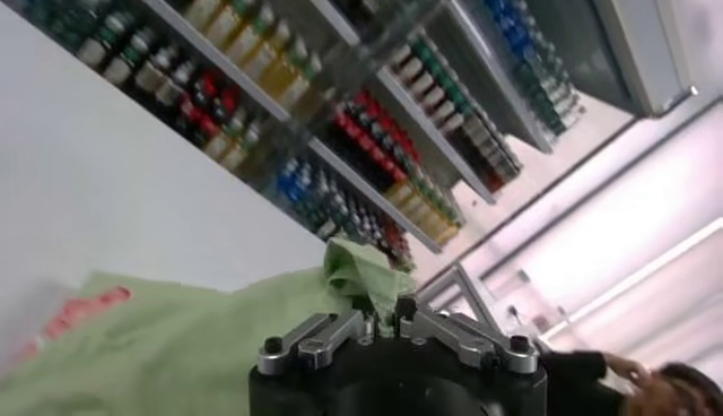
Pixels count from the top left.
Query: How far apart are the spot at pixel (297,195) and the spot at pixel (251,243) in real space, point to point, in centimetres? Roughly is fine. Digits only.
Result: 104
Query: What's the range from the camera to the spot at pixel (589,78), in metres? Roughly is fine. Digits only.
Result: 1.71
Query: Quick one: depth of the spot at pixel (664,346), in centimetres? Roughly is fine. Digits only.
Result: 337
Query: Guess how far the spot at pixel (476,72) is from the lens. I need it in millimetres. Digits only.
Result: 1732
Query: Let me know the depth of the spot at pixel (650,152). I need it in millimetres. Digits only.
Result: 2538
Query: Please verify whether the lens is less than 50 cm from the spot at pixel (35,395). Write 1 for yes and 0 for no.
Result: 1
